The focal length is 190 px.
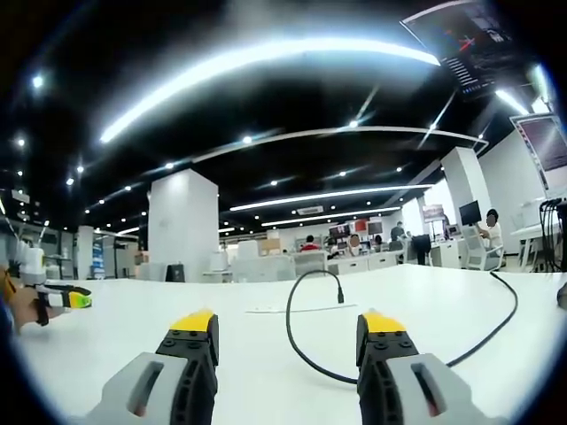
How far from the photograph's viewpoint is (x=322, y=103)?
2.314 m

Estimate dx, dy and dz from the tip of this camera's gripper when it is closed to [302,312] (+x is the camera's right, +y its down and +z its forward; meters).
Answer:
(0.031, 0.170, 0.318)

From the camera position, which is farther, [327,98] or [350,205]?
[350,205]

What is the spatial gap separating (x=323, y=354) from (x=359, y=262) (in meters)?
2.234

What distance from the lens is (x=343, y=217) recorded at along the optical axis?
540.9cm

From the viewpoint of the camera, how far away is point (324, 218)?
5.337 meters

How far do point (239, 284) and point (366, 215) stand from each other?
5.179 meters

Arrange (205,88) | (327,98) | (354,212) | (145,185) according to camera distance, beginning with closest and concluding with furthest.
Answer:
(205,88)
(327,98)
(145,185)
(354,212)

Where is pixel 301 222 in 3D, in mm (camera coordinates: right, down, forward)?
(446, -55, 5435)

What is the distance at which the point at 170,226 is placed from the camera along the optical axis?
106.88 inches

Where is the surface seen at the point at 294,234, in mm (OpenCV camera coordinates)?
(240, 278, 5426)

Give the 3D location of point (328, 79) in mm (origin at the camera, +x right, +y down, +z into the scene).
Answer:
(548, -1902, 1862)

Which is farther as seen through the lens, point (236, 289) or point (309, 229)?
point (309, 229)

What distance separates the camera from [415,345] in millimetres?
170

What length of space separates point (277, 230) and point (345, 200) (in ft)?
7.084

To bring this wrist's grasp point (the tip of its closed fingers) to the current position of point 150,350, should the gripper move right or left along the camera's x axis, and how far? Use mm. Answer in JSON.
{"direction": "left", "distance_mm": 242}

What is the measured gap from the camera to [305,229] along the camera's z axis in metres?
5.420

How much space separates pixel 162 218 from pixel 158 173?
113.1 cm

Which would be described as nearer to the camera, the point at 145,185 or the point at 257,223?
the point at 145,185

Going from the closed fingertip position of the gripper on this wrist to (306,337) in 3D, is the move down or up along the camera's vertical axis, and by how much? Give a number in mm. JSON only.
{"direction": "down", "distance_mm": 145}

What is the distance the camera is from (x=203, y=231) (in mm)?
3121

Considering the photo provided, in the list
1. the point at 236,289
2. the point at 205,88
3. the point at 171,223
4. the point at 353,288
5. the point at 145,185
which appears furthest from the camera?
the point at 145,185

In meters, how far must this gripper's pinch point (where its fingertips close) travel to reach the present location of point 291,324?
0.283

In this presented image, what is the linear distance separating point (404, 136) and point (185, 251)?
460.2 cm

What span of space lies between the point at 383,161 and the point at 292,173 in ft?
7.451

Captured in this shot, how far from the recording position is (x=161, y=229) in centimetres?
273.3

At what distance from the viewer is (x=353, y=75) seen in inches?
69.20
